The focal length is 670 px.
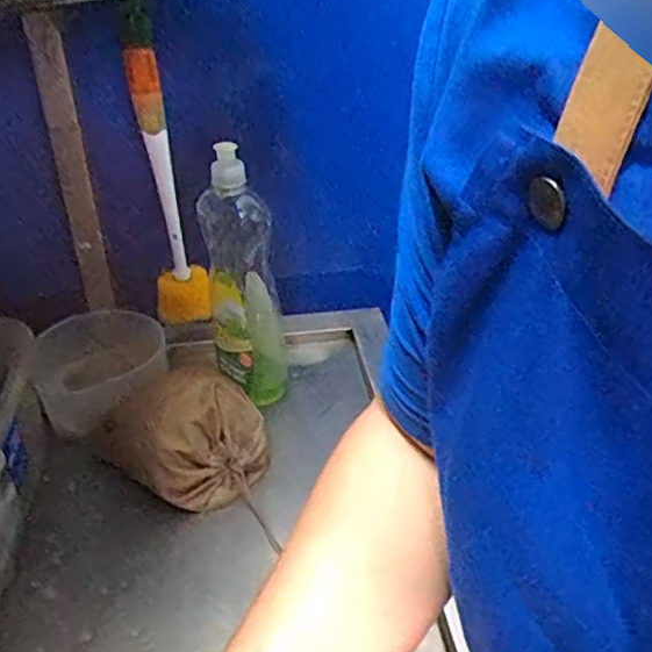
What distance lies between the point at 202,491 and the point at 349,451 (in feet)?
0.916

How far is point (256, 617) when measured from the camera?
0.328 meters

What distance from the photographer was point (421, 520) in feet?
1.114

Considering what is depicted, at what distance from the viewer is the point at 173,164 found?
0.701 metres

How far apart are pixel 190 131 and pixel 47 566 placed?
433mm

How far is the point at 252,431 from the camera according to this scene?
0.642 meters

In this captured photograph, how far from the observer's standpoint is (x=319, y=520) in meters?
0.349

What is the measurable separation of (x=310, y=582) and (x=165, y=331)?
496mm

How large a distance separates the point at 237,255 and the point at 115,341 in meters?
0.197

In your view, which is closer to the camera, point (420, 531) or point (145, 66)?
point (420, 531)

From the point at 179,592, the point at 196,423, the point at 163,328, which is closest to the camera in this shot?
the point at 179,592

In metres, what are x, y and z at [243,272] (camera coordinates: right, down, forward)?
(-0.083, -0.053, 0.674)

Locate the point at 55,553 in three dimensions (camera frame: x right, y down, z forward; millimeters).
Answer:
(-236, 198, 571)

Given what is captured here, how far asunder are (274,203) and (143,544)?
335 mm

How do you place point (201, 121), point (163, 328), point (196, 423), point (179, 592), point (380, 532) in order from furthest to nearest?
point (163, 328), point (201, 121), point (196, 423), point (179, 592), point (380, 532)

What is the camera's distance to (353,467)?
0.364 m

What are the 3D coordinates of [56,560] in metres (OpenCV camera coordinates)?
(-0.233, 0.203, 0.566)

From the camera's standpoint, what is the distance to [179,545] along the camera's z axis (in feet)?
1.911

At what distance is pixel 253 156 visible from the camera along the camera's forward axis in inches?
25.04

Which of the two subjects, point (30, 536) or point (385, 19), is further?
point (385, 19)

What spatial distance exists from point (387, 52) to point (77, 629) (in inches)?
22.86

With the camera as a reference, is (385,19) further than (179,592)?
Yes

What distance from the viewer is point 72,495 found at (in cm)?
63.0
